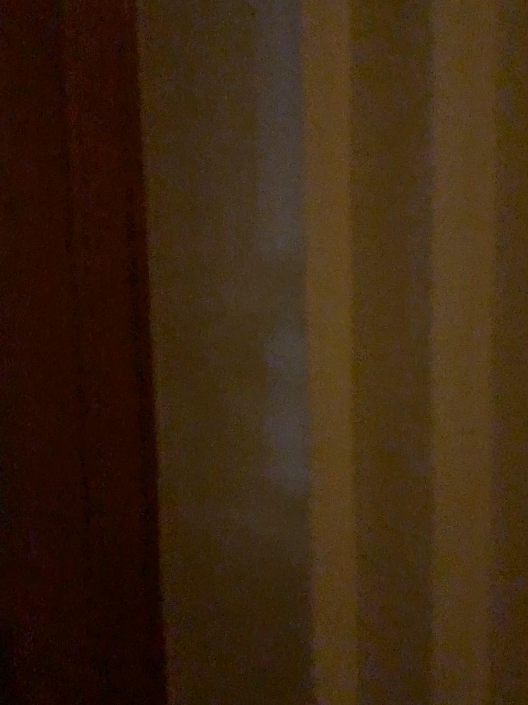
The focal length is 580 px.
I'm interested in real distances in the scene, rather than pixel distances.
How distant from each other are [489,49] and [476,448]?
794 mm

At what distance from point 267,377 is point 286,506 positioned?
0.22m

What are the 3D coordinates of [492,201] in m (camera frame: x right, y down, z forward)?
(0.44, -0.27, 1.12)

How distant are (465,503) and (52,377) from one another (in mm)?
865

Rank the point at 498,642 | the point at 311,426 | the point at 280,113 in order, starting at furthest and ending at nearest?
1. the point at 498,642
2. the point at 311,426
3. the point at 280,113

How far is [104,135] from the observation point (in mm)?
1031

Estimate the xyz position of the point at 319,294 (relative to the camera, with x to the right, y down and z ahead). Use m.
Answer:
(0.10, -0.08, 0.99)

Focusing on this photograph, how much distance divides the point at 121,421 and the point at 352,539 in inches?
18.8

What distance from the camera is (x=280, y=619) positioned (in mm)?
990

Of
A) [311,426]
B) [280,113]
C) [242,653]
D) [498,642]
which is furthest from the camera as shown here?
[498,642]

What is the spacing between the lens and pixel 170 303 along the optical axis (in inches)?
41.5

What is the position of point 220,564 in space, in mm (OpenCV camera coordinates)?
(-77, 395, 1052)

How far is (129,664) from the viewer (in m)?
1.12

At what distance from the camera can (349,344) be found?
1.03 meters

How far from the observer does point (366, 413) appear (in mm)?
1023

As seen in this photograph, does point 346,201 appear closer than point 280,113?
No

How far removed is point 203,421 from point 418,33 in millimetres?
743

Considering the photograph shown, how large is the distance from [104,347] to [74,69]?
0.47 m

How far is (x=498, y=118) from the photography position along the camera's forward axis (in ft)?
3.79

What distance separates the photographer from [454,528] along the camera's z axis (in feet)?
3.80

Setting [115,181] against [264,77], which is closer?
[264,77]

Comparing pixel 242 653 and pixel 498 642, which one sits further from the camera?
pixel 498 642

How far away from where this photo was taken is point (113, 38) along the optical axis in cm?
103
